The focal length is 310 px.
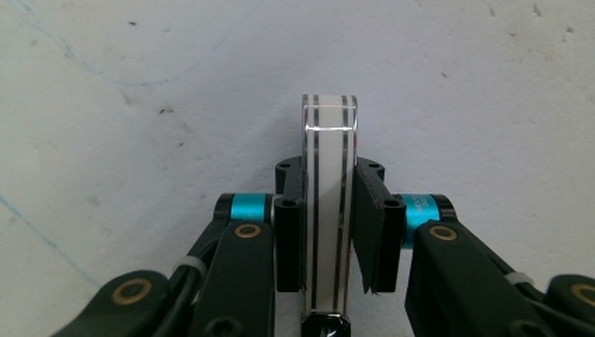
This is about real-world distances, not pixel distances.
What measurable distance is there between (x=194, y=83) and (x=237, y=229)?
7.2 cm

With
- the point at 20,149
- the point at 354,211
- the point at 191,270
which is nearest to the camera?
the point at 191,270

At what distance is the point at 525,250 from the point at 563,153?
44mm

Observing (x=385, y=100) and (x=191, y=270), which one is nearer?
(x=191, y=270)

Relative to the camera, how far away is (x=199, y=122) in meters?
0.116

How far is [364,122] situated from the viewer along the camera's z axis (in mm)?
120

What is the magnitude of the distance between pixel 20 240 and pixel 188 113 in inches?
2.86

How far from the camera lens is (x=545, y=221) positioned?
0.120 m

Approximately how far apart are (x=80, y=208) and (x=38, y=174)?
0.020 m

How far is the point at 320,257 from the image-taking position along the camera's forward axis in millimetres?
86

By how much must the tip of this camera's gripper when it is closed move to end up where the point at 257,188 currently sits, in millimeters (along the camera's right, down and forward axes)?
(-25, 0, 0)

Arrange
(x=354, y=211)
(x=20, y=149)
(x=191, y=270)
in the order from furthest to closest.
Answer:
1. (x=20, y=149)
2. (x=354, y=211)
3. (x=191, y=270)

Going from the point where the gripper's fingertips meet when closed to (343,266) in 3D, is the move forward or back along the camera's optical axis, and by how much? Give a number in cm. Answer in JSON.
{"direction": "back", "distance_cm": 2.7}

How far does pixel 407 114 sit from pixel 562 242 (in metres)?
0.078

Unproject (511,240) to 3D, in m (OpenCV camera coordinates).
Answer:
(0.083, 0.028, 0.117)

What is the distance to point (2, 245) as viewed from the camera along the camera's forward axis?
0.105 meters

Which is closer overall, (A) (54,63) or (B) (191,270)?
(B) (191,270)

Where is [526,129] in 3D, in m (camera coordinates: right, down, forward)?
(0.095, -0.016, 0.125)

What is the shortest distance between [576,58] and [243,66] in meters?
0.143

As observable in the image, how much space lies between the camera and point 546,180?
0.400ft

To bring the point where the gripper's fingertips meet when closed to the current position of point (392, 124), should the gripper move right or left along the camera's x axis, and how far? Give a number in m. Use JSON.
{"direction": "right", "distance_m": 0.028}

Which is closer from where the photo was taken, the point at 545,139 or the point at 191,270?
the point at 191,270

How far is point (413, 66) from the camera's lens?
125 millimetres

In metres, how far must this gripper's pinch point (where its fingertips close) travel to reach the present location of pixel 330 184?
0.030

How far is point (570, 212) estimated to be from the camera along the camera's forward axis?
0.396ft

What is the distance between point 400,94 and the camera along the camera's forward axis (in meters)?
0.123

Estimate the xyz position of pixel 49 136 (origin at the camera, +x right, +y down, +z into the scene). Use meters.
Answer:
(-0.091, -0.012, 0.111)
